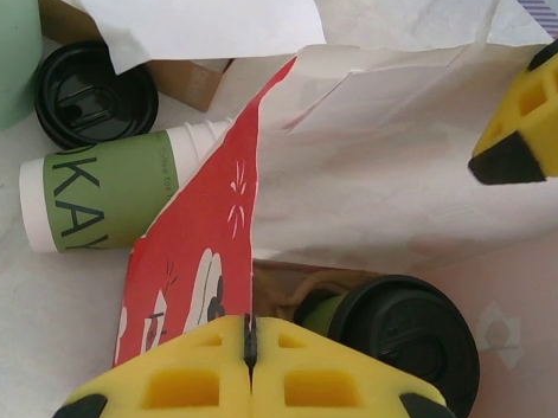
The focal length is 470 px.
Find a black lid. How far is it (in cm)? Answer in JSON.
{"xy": [85, 104], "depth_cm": 35.5}
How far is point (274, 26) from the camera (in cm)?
39.5
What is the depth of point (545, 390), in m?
0.224
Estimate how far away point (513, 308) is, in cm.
25.3
